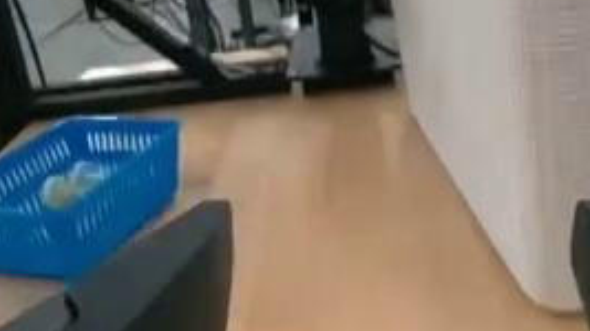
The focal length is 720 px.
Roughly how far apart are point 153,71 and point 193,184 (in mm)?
272

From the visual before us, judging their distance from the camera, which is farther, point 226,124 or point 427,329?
point 226,124

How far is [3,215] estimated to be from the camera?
465 millimetres

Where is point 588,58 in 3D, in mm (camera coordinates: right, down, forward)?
(135, -49, 319)

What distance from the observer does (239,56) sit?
85.7 cm

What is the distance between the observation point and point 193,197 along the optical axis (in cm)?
57.2

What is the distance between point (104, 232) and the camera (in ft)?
1.63

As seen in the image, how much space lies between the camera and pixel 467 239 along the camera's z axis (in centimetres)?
45.6

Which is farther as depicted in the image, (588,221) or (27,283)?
(27,283)

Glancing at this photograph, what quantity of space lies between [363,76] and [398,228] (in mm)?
295

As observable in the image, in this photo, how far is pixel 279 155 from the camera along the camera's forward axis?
619 millimetres

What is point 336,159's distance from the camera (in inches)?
23.51

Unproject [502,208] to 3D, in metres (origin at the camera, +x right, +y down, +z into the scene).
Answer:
(0.117, 0.024, 0.399)

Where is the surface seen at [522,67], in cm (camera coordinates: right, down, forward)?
(10.7, -4.6, 32.8)

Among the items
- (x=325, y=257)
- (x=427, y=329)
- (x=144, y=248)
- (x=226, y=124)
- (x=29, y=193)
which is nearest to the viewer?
(x=144, y=248)

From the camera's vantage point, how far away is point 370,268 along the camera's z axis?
0.44 m

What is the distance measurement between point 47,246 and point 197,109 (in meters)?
0.32

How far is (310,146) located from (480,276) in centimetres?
24.7

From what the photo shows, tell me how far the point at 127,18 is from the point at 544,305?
531 mm

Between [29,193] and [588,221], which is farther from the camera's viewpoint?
[29,193]

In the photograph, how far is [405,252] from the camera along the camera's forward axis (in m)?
0.45

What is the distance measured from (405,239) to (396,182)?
83 mm

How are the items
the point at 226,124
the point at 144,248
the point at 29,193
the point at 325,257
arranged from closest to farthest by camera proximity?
1. the point at 144,248
2. the point at 325,257
3. the point at 29,193
4. the point at 226,124
